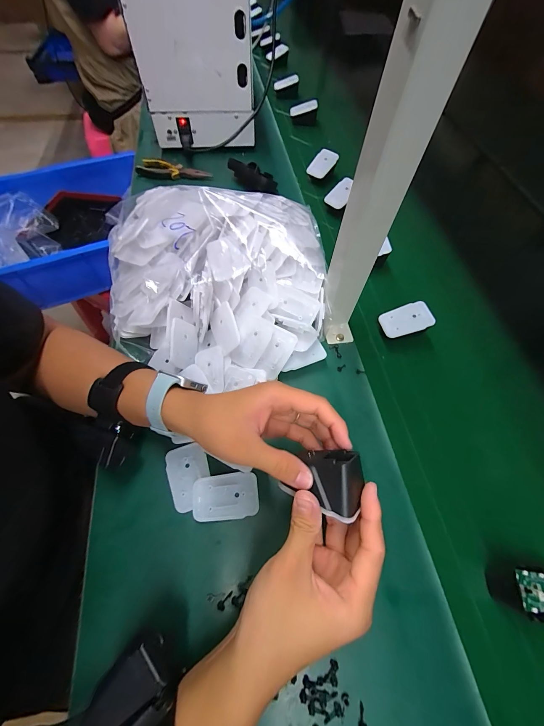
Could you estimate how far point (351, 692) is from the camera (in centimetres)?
25.0

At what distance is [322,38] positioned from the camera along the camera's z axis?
1.275 meters

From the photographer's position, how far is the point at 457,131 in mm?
1150

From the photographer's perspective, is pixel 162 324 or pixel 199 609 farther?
pixel 162 324

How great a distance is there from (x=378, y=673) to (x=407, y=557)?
96 mm

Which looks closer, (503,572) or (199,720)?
(199,720)

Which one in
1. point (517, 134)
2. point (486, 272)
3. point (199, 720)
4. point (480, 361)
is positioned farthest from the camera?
point (517, 134)

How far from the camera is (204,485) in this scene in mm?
317

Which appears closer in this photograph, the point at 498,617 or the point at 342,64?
the point at 498,617

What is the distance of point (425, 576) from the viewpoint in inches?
11.31

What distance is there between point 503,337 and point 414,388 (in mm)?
170

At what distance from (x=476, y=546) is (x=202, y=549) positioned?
296mm

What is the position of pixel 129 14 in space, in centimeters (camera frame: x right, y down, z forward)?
(-23.9, -58.2, 48.2)

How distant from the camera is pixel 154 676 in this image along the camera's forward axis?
19.2 cm

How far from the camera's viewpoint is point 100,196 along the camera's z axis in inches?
33.11

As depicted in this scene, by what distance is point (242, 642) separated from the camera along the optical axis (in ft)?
0.647

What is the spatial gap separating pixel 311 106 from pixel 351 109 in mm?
868

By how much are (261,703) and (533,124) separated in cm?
161.0

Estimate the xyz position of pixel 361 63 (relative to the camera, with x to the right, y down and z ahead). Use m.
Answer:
(0.374, -1.250, 1.204)

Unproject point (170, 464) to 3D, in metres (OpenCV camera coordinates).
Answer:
(-0.118, 0.117, 0.334)

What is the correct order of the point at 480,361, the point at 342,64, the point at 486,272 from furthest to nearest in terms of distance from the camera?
the point at 342,64 > the point at 486,272 > the point at 480,361

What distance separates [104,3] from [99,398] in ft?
4.399

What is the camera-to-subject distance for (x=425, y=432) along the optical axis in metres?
0.367
